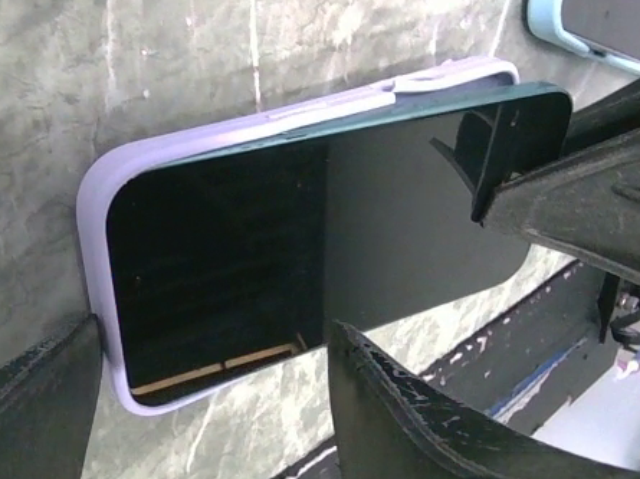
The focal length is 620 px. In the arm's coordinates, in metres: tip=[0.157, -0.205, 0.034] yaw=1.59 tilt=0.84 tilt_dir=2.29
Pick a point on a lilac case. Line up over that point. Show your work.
Lilac case: at (133, 158)
Spot straight below the gripper: (190, 317)
Error right in the image ≈ -0.011 m
Error up in the image ≈ 0.041 m
Image right, in the arm's axes = (cos(yaw), sin(yaw)) = (cos(1.59), sin(1.59)) = (-0.019, 1.000)
Image up, in the arm's axes = (-sin(yaw), cos(yaw)) = (-1.000, -0.019)
Move = error right * image right + error up * image up = -0.011 * (-0.019, 1.000) + 0.041 * (-1.000, -0.019) = (-0.041, -0.012) m
Target = tip + move = (0.157, -0.205) + (-0.041, -0.012) = (0.116, -0.217) m
Length of the move = sqrt((-0.041)^2 + (-0.012)^2) = 0.043 m
Lined up already (within 0.02 m)? 0.043 >= 0.02, so no
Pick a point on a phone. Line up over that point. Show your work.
Phone: at (226, 256)
Spot straight below the gripper: (190, 317)
Error right in the image ≈ 0.009 m
Error up in the image ≈ 0.015 m
Image right, in the arm's axes = (cos(yaw), sin(yaw)) = (cos(1.59), sin(1.59)) = (-0.019, 1.000)
Image up, in the arm's axes = (-sin(yaw), cos(yaw)) = (-1.000, -0.019)
Move = error right * image right + error up * image up = 0.009 * (-0.019, 1.000) + 0.015 * (-1.000, -0.019) = (-0.015, 0.009) m
Target = tip + move = (0.157, -0.205) + (-0.015, 0.009) = (0.142, -0.196) m
Length of the move = sqrt((-0.015)^2 + 0.009^2) = 0.017 m
Lined up already (within 0.02 m)? 0.017 < 0.02, so yes
